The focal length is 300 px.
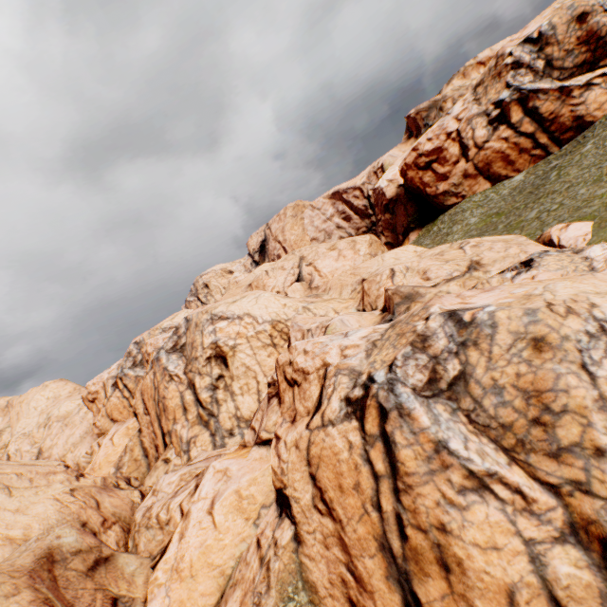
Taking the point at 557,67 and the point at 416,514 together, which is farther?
the point at 557,67

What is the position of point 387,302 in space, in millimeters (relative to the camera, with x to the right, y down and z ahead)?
(6045, -102, 21859)

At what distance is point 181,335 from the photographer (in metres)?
31.8

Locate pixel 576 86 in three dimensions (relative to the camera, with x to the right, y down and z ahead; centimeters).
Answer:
(2911, -2314, 3241)

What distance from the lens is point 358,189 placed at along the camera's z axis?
227 feet

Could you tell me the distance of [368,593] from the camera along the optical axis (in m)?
8.46

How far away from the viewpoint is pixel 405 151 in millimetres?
62438

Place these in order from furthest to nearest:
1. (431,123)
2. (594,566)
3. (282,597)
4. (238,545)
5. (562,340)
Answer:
(431,123) > (238,545) > (282,597) > (562,340) > (594,566)

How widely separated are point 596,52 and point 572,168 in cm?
1590

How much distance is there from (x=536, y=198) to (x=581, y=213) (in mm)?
8871

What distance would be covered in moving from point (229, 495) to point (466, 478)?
11.5m

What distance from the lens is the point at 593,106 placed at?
32250 millimetres

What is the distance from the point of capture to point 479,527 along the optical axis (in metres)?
6.53

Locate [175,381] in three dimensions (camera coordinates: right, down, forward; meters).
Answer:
(-11.78, 7.22, 28.02)

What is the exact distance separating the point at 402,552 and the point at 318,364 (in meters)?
6.53

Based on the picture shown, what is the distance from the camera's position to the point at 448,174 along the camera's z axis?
43.5m

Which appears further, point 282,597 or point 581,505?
point 282,597

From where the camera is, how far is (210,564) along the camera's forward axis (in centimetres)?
1264

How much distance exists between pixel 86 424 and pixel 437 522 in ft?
171

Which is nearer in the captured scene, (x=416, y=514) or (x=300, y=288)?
(x=416, y=514)

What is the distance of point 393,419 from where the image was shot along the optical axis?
8.12 metres

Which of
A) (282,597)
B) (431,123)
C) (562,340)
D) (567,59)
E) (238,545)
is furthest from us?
(431,123)

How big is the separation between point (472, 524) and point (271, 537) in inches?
304
